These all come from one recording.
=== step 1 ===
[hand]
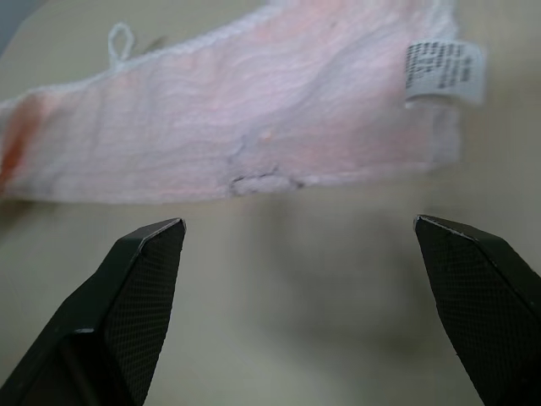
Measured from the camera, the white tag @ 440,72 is twelve centimetres away.
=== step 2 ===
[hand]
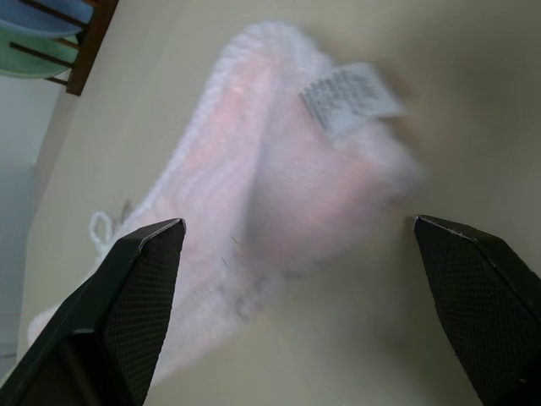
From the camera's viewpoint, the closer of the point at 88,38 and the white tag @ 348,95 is the white tag @ 348,95.
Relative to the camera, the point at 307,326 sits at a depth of eleven centimetres.
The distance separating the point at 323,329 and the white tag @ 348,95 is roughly eight centimetres.
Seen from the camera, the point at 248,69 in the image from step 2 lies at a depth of fifteen centimetres.
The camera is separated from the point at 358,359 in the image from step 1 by ten centimetres.
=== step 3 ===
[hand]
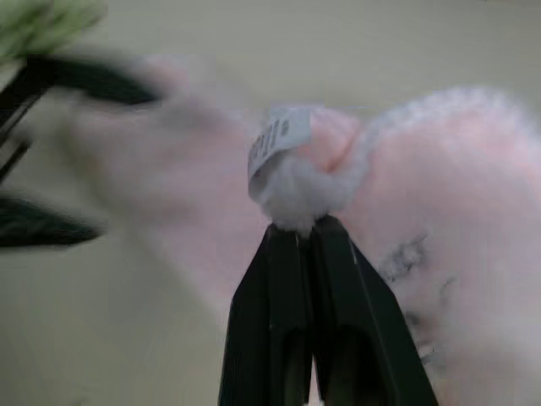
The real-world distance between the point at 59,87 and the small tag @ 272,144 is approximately fourteen centimetres.
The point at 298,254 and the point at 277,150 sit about three centimetres from each other.
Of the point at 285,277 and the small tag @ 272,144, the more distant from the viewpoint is the small tag @ 272,144.
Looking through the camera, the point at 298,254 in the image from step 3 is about seven centimetres away.
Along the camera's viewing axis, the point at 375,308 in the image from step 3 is six centimetres out.
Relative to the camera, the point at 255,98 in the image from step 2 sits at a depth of fourteen centimetres.
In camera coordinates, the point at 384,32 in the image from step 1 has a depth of fourteen centimetres.
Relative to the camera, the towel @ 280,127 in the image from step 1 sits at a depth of fifteen centimetres.
